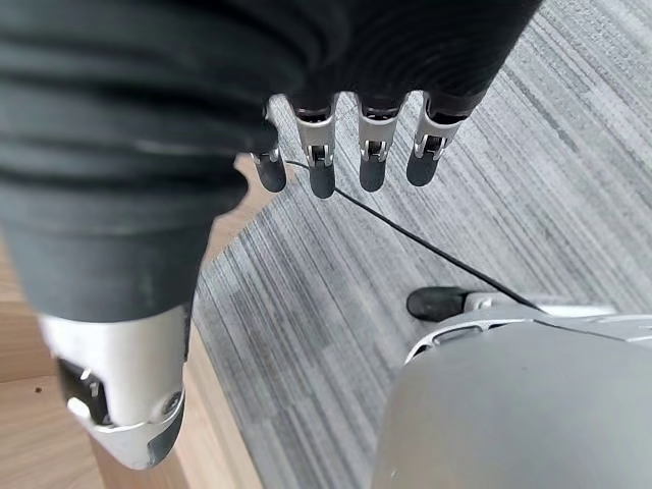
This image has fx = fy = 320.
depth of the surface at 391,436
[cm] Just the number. 13.9
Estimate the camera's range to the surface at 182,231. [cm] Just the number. 6.1
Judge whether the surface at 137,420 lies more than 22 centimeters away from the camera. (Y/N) N
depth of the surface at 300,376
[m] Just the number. 0.634
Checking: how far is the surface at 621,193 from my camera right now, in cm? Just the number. 49.8
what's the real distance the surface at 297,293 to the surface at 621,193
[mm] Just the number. 565
